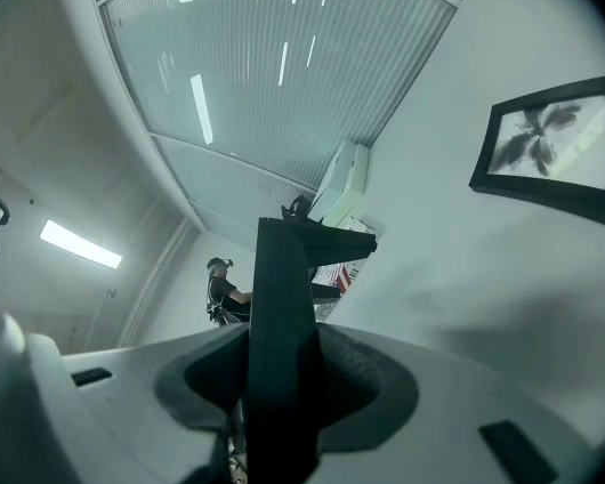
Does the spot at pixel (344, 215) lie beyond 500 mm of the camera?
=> Yes.
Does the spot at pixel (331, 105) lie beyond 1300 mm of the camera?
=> No.
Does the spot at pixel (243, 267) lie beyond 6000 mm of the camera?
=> No.
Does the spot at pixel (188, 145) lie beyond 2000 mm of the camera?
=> No.
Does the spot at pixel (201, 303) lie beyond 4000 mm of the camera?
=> No.
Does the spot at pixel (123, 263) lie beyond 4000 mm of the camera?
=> No.
